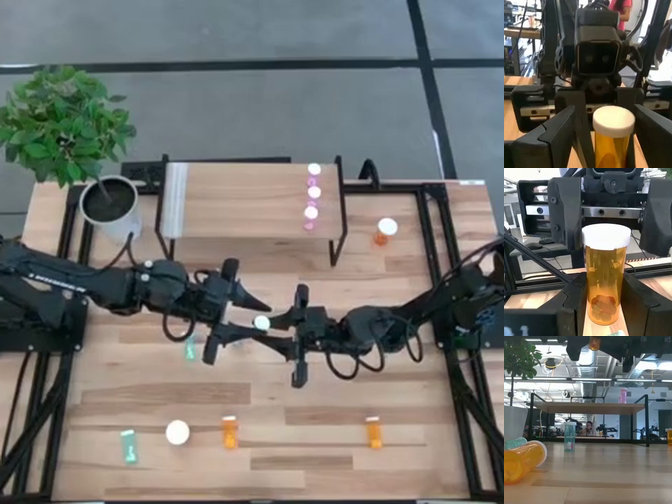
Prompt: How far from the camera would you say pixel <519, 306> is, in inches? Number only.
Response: 19.0

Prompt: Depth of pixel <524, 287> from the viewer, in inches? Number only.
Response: 22.4

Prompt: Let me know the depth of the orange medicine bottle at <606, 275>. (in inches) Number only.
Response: 3.4

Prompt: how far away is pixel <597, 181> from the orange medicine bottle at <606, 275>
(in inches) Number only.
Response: 3.8

